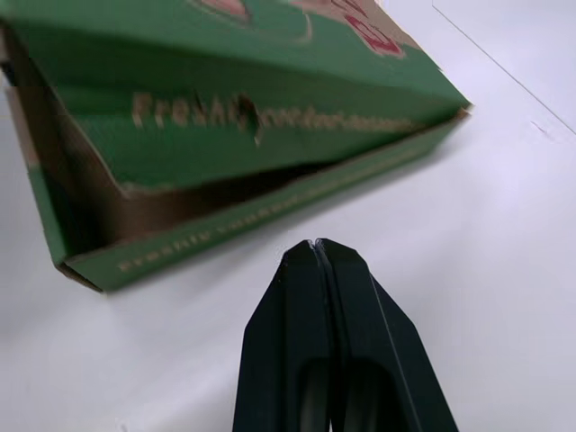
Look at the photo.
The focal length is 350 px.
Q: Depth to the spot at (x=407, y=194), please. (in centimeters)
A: around 20.5 cm
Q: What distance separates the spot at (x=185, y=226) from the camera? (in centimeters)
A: around 14.1 cm
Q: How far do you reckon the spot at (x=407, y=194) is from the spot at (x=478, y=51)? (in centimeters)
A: around 15.7 cm
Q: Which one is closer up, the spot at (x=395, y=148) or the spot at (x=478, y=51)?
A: the spot at (x=395, y=148)
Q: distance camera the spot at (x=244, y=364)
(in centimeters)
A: around 6.1 cm
